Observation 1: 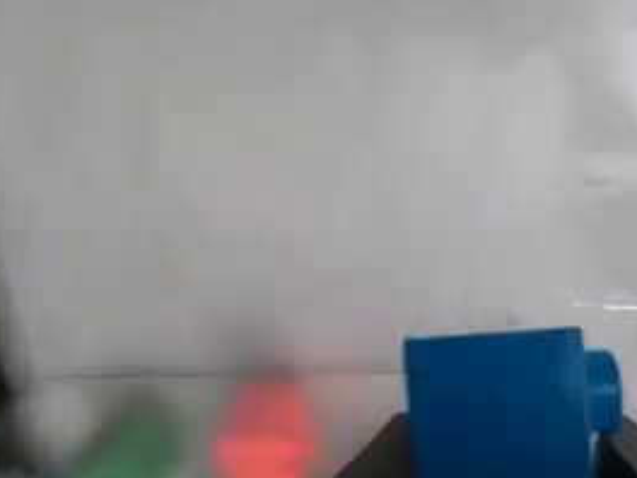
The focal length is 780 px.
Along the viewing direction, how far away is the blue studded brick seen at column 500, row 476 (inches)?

3.0 in.

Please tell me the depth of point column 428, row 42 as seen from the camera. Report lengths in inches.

9.0 in.

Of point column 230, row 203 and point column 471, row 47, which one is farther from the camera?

Point column 230, row 203.

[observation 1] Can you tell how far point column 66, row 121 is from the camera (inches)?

10.4 in.

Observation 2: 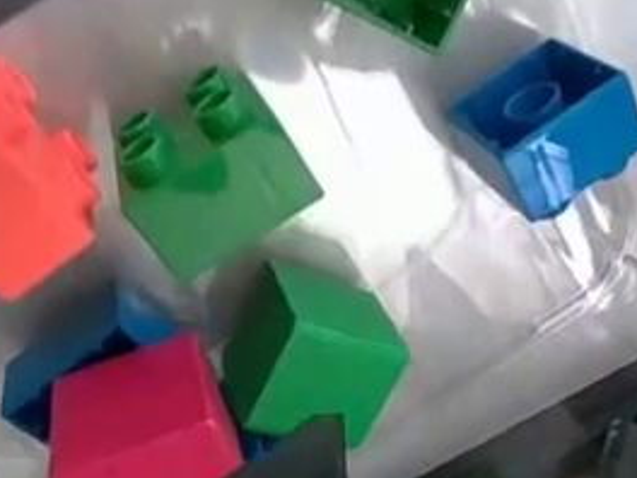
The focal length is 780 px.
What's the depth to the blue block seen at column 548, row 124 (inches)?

6.7 in.

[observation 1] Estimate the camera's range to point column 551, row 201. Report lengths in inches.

9.4 in.

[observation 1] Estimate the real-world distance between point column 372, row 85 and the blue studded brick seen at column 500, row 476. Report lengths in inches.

6.9 in.

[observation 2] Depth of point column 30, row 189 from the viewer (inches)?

5.8 in.

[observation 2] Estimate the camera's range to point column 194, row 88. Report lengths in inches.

6.6 in.

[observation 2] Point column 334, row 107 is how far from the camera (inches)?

7.4 in.

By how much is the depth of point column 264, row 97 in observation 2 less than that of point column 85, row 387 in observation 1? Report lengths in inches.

5.0 in.

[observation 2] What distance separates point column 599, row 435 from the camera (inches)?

9.7 in.

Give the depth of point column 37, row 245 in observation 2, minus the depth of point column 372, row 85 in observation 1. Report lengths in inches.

-3.4 in.

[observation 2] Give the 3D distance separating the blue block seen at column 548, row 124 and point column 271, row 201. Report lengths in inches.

2.5 in.

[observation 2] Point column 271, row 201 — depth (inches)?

6.4 in.

